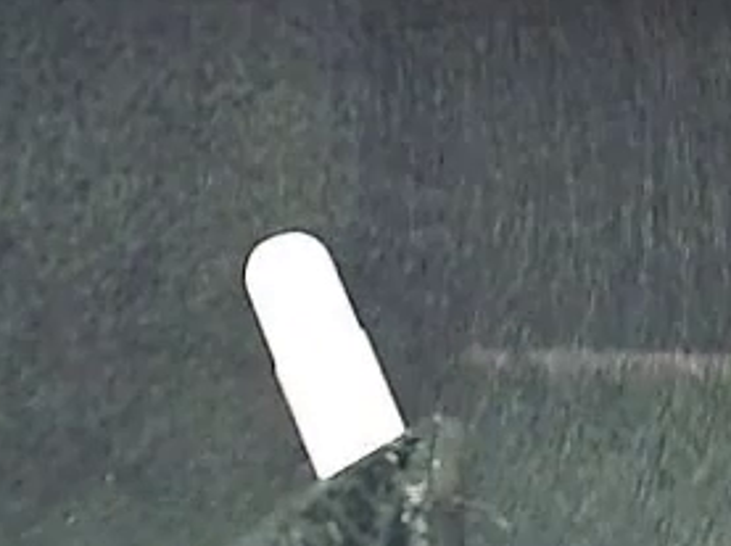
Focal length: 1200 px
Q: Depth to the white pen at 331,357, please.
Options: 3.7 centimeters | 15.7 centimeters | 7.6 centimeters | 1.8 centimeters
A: 15.7 centimeters
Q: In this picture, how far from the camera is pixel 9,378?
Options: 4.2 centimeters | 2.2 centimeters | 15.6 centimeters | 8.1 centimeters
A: 15.6 centimeters
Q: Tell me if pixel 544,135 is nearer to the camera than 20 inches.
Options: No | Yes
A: Yes
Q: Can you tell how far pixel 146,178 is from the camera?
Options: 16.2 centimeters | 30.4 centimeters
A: 16.2 centimeters
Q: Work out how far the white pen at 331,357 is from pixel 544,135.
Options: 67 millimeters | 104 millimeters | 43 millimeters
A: 43 millimeters
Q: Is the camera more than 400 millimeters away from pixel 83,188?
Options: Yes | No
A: No
